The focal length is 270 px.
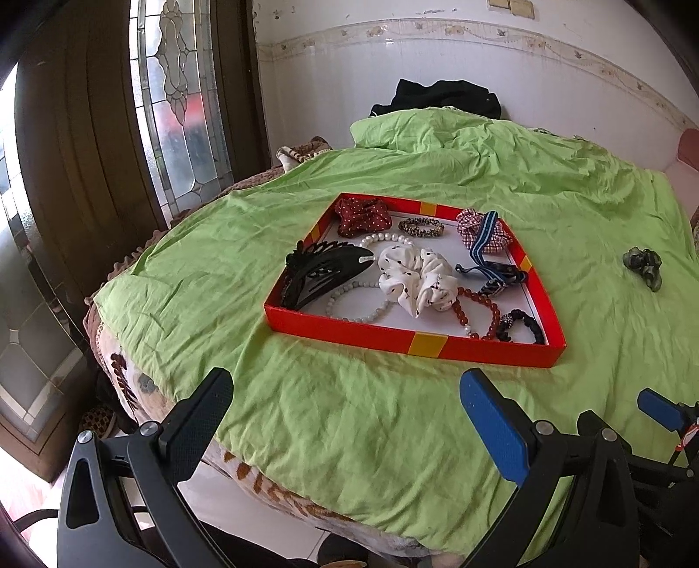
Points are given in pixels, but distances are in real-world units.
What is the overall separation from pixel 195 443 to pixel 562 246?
1.703 ft

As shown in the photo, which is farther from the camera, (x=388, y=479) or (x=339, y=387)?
(x=339, y=387)

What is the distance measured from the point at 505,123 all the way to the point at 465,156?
0.629 feet

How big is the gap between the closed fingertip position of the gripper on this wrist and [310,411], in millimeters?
67

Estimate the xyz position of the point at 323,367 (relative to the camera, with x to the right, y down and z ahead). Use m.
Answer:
(-0.019, 0.056, 0.196)

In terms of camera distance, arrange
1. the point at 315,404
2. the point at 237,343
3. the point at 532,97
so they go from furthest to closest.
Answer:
the point at 532,97
the point at 237,343
the point at 315,404

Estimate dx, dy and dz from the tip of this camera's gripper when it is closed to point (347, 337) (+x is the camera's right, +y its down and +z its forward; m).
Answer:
(0.000, 0.001, 0.079)

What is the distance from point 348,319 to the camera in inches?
9.21

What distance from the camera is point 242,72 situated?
781 mm

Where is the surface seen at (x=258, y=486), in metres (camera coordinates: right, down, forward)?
(-0.075, 0.163, 0.173)

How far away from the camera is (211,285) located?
278 millimetres

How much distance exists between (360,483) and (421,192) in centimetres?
50.2

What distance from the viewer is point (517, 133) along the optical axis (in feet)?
1.676

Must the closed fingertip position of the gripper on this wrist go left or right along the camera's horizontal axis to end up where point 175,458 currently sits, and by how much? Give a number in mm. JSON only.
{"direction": "left", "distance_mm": 50}

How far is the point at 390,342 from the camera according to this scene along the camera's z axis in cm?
20.4

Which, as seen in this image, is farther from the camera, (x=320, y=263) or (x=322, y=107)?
(x=322, y=107)

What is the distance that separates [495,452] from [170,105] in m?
1.088

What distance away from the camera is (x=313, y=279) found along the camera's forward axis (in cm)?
25.4

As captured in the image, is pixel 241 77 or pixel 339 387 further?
pixel 241 77

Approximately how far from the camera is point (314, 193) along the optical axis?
20.06 inches

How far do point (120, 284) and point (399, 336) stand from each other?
1.349 ft

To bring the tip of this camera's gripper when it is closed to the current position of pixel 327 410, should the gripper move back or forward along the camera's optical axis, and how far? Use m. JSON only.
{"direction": "forward", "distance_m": 0.041}

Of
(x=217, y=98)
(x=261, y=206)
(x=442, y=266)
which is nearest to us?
(x=442, y=266)

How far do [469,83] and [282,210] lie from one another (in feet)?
2.608

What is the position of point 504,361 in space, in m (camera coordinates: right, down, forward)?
(0.129, 0.057, 0.190)

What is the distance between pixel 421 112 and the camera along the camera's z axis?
600 mm

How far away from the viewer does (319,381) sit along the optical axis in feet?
0.612
